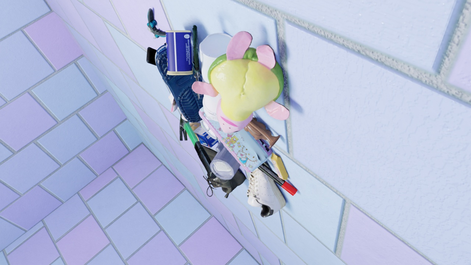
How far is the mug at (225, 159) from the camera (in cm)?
100.5
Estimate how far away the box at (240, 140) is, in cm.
89.8
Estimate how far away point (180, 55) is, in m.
0.739
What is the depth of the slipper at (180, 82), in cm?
92.4
